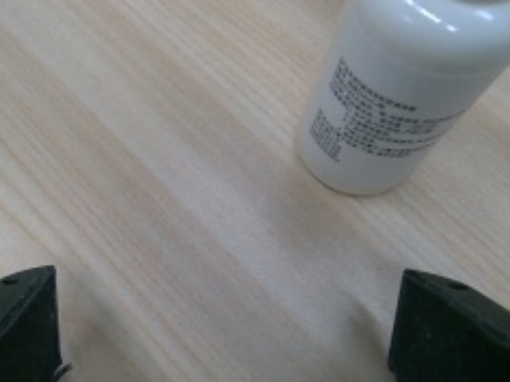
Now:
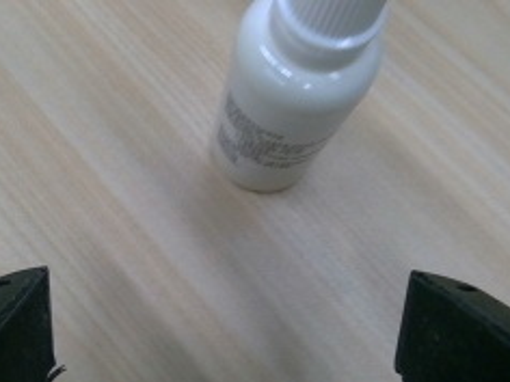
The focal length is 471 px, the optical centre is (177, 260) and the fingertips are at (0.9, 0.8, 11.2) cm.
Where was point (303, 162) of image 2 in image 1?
[424, 150]
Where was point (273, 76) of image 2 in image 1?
[410, 19]
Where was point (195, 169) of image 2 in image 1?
[280, 174]
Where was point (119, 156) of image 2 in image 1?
[190, 163]
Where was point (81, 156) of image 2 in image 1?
[144, 165]
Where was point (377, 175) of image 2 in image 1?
[495, 173]
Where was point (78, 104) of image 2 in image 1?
[139, 109]
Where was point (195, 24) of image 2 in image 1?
[264, 21]
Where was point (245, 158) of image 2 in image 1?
[352, 148]
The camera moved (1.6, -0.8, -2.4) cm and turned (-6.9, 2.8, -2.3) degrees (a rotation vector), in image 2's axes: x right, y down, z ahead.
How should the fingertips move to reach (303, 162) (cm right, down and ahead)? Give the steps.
Match in image 1: (424, 150)
Lens distortion: small
Corrected for the turn = (424, 150) rotated by (6.9, -2.8, 2.3) degrees = (409, 102)
Shift in x = 409 - 303 = 106 px
Pixels from centre = 409 - 177 = 232 px
Depth = (focal length · move right - pixels from centre · move ahead) / shift = (471 · 1.6 - 232 · (-2.4)) / 106 = (753.6 - (-556.8)) / 106 = 1310.4 / 106 = 12.4 cm
Right of the camera = (x - centre x) · depth / focal length = (303 - 177) · 12.4 / 471 = 3.3 cm
Down from the camera = (y - centre y) · depth / focal length = (162 - 260) · 12.4 / 471 = -2.6 cm
From the fingertips = (right, down, depth) - fingertips = (3.3, -2.6, 12.4) - (0.9, 0.8, 11.2) = (2.4, -3.4, 1.2) cm
Between the fingers? no
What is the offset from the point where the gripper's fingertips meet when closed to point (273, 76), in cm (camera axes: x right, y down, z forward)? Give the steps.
Match in image 1: (410, 19)
Lens distortion: small
Corrected for the turn = (410, 19) rotated by (6.9, -2.8, 2.3) degrees = (408, -41)
Shift in x = 408 - 273 = 135 px
Pixels from centre = 408 - 177 = 231 px
Depth = (focal length · move right - pixels from centre · move ahead) / shift = (471 · 1.6 - 231 · (-2.4)) / 135 = (753.6 - (-554.4)) / 135 = 1308 / 135 = 9.7 cm
Right of the camera = (x - centre x) · depth / focal length = (273 - 177) · 9.7 / 471 = 2.0 cm
Down from the camera = (y - centre y) · depth / focal length = (76 - 260) · 9.7 / 471 = -3.8 cm
From the fingertips = (right, down, depth) - fingertips = (2.0, -3.8, 9.7) - (0.9, 0.8, 11.2) = (1.1, -4.6, -1.5) cm
Between the fingers? no
